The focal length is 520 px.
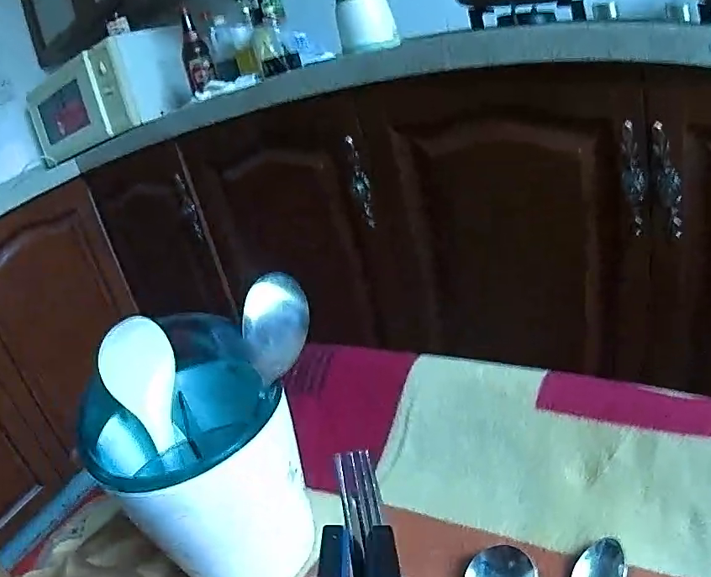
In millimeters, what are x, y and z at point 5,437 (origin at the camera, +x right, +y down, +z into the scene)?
(-835, 306, 991)

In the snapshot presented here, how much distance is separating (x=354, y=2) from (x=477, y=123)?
369 mm

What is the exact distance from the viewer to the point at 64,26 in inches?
53.63

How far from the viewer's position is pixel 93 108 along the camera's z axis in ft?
4.252

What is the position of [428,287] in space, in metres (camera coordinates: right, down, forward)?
(0.116, -0.003, 0.831)

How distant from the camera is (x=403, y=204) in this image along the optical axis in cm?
78.3

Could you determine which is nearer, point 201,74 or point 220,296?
point 220,296

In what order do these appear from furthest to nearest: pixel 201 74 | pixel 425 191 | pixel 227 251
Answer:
pixel 201 74 → pixel 227 251 → pixel 425 191

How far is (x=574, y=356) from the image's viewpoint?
0.735 m

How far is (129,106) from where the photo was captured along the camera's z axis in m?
1.269

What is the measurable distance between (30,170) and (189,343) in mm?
1619

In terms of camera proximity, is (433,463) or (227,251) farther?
(227,251)

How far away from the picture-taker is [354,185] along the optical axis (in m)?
0.810

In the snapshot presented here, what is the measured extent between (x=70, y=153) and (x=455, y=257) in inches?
50.91

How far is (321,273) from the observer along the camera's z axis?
934mm

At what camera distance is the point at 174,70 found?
1362 millimetres

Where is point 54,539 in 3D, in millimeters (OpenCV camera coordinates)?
(-266, 204, 357)

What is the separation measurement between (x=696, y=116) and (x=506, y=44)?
24.1 cm

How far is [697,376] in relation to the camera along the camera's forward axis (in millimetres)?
628

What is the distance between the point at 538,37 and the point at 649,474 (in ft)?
1.663

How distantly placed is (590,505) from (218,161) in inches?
33.66

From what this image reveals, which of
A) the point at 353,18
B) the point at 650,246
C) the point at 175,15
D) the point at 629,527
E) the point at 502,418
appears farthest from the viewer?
the point at 175,15
